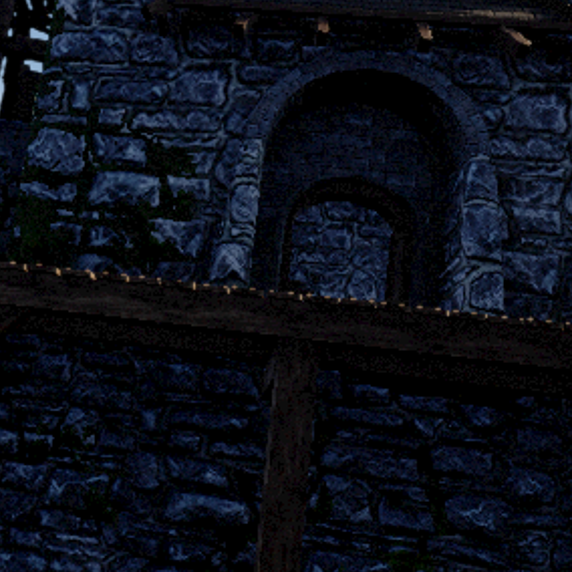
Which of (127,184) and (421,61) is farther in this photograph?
(421,61)

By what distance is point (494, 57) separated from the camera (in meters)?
10.1

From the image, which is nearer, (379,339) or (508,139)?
(379,339)

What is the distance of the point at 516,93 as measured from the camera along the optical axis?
1000 cm

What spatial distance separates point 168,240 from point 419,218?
380 cm

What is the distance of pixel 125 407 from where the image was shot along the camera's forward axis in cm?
790

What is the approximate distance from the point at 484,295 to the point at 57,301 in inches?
221

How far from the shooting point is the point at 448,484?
804cm

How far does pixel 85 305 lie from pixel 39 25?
475 inches

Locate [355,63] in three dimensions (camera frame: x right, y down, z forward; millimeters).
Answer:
(911, -3172, 9828)

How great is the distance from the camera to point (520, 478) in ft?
26.9

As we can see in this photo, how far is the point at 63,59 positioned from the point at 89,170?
1.88 metres

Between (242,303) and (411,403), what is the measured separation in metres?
3.44

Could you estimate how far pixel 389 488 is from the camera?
25.9 feet

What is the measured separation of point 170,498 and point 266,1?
6.93 metres

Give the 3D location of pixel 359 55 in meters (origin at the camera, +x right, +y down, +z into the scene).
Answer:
(0.97, -3.29, 9.86)

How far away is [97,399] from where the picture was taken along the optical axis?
7.87m

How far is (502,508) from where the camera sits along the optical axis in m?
8.05

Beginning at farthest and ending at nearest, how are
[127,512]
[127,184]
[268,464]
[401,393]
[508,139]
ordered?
[508,139]
[127,184]
[401,393]
[127,512]
[268,464]

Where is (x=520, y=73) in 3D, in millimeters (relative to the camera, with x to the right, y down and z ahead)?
(3196, -2965, 10091)

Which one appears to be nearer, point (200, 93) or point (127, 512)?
point (127, 512)

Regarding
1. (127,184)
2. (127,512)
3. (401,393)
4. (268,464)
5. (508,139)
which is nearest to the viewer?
(268,464)

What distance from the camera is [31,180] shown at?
905 centimetres
